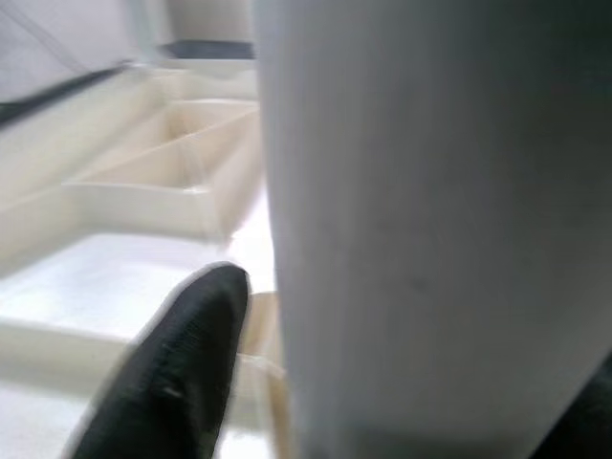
Quick one: depth of the surface at (231,274)? A rough figure will do. Spell it out. Answer: nine centimetres
Where along the depth axis is the surface at (239,272), counting from the camera? A rough figure will do. Spell it out. Answer: nine centimetres
What depth would a depth sensor at the camera report for the surface at (417,68)? A rough figure will do. Spell it out. Answer: four centimetres
does the camera sit more than 4.7 centimetres from the surface at (542,147)
Return a boolean. Answer: false
From the camera, how far is the surface at (535,439)? A rough figure will do. Spell it out. Answer: six centimetres
I want to know how far the surface at (494,203) is from the camera. A rough figure will do. Spell it out. Answer: four centimetres
What's the z-distance of the surface at (344,162) from the camera? A rough figure will do. Spell it out. Answer: four centimetres
